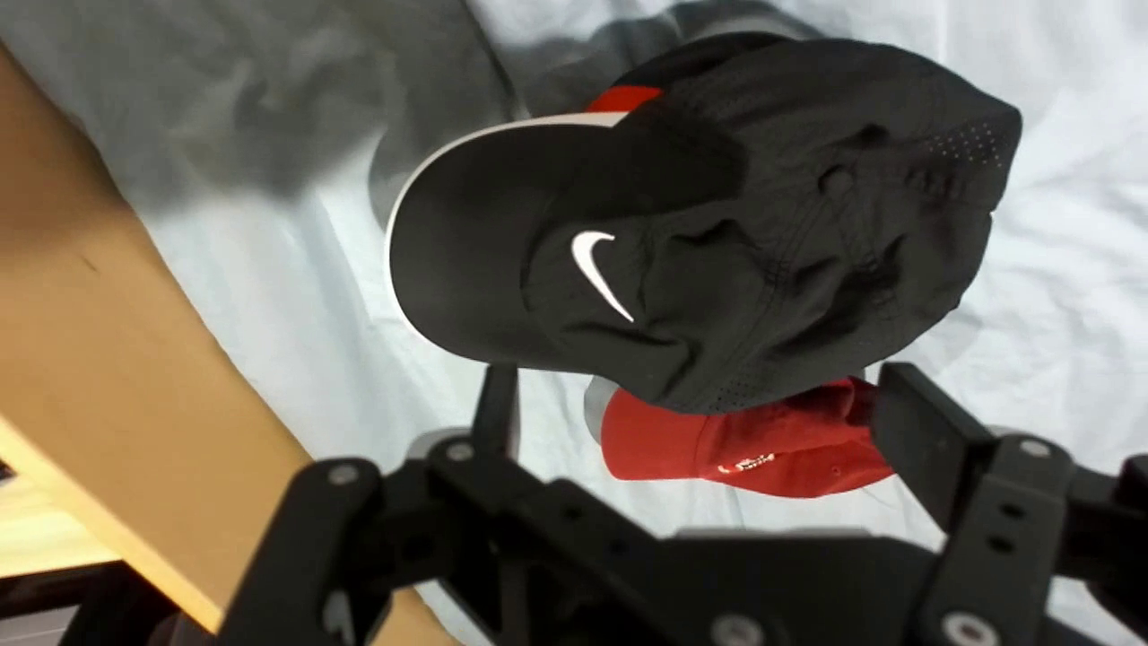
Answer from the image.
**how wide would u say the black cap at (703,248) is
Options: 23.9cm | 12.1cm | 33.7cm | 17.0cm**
17.0cm

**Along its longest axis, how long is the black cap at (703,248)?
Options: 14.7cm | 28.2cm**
28.2cm

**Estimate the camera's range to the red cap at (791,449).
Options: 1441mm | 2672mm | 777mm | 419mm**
419mm

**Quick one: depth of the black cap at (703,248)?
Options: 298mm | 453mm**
298mm

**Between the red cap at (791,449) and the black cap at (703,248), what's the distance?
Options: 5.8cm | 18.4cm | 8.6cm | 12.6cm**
18.4cm

